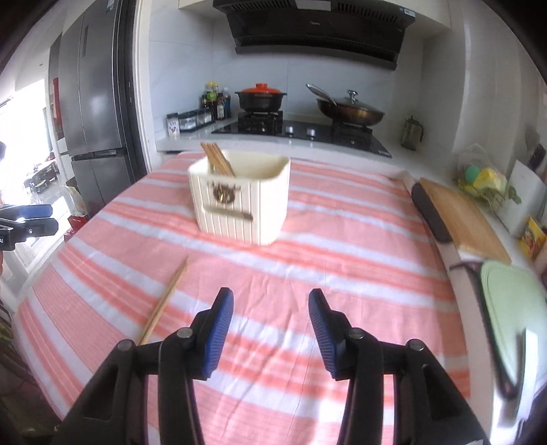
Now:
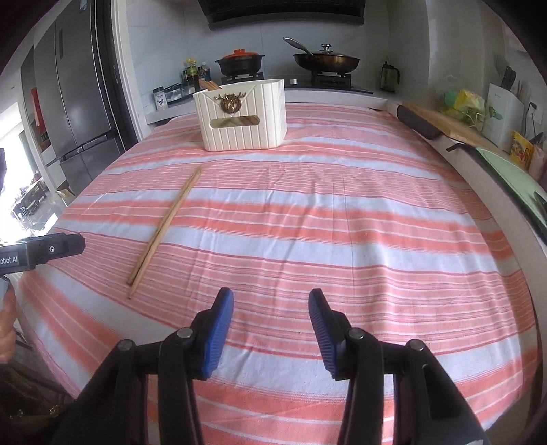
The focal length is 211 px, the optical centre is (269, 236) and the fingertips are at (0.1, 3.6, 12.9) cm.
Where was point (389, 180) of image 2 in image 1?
[371, 312]
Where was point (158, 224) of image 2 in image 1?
[143, 326]
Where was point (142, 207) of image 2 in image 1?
[129, 294]
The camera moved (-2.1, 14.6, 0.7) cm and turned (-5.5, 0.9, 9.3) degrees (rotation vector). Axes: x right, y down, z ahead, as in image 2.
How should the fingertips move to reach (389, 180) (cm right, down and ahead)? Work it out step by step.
Same point in image 1: (371, 312)
Lens distortion: too large to triangulate
Depth ≈ 27.0 cm
Right of the camera ≈ 17.9 cm
Down from the camera ≈ -8.5 cm
From the fingertips = (right, down, depth) - fingertips = (17.9, -8.5, 27.0) - (0.1, 3.6, 12.9) = (17.8, -12.1, 14.1) cm
Between the fingers? no
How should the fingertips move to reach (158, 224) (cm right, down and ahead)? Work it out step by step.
Same point in image 1: (143, 326)
Lens distortion: too large to triangulate
Depth ≈ 24.1 cm
Right of the camera ≈ -14.1 cm
Down from the camera ≈ -1.5 cm
From the fingertips = (right, down, depth) - fingertips = (-14.1, -1.5, 24.1) - (0.1, 3.6, 12.9) = (-14.2, -5.1, 11.2) cm
Between the fingers? no
